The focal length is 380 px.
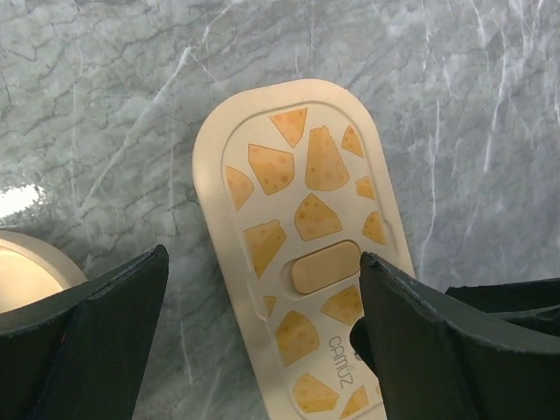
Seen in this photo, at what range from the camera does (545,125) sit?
26.8 cm

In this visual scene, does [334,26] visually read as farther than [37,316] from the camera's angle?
Yes

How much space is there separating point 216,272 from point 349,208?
0.247 ft

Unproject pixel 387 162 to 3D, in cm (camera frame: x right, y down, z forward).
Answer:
(6.2, -2.7, 21.9)

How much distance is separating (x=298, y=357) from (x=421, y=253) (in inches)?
3.86

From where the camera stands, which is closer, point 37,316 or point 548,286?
point 37,316

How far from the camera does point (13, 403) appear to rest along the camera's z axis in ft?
0.212

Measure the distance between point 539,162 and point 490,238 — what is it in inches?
2.75

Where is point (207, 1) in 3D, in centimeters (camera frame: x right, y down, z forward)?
(-3.5, -10.1, 18.2)

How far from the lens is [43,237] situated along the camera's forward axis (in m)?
0.157

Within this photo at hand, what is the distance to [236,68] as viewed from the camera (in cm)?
18.7

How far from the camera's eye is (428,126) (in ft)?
0.754

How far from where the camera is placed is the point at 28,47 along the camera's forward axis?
0.510 ft

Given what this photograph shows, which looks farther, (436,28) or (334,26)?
(436,28)

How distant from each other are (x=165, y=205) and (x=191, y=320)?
5.6 cm

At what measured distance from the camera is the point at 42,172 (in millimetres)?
157

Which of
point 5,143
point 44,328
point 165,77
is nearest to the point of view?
point 44,328

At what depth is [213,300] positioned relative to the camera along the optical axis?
183mm

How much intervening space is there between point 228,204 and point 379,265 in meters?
0.078

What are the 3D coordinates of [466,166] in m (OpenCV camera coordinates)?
(0.119, -0.028, 0.241)

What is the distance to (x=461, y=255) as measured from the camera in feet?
0.784

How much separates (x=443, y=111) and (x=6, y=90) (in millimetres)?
229

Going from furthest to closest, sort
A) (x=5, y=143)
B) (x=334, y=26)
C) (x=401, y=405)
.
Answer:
1. (x=334, y=26)
2. (x=5, y=143)
3. (x=401, y=405)
